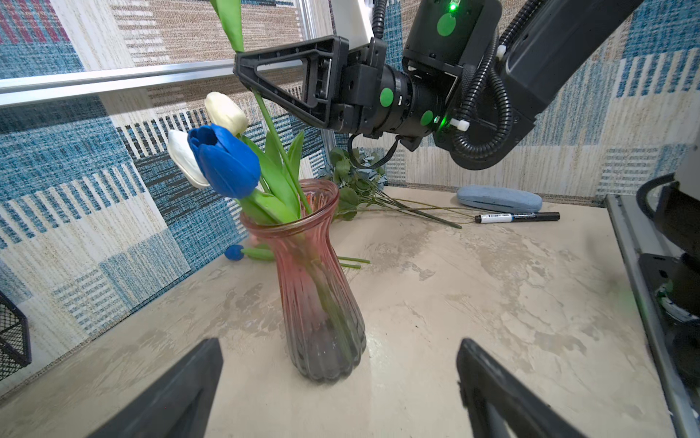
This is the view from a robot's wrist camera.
Switching this landscape shot to portrait by rotating it 90 degrees to the right, is the marker at 548,215 above or below the blue tulip at 227,161? below
If the camera rolled a full turn around its lens axis, which side of the image would the marker at 548,215 be on, right or left? right
Stretching a string straight from the camera to each, which of the marker at 548,215 or the blue tulip at 227,161 needs more string? the marker
To focus on the blue tulip at 227,161 instead of the marker at 548,215, should a photographer set the lens nearer or farther? nearer
If the blue tulip at 227,161 were pushed directly toward the centre of the photo, which way would it move in the image, right or left? right
